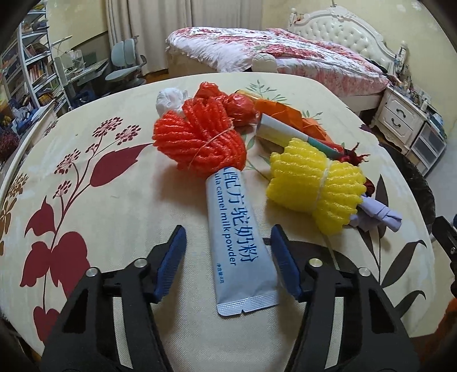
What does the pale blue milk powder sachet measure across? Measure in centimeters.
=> approx. 3.1 cm
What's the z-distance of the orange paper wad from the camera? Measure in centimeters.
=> approx. 15.0 cm
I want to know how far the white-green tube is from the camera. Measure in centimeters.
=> approx. 13.5 cm
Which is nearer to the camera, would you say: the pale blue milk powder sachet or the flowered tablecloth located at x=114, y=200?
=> the pale blue milk powder sachet
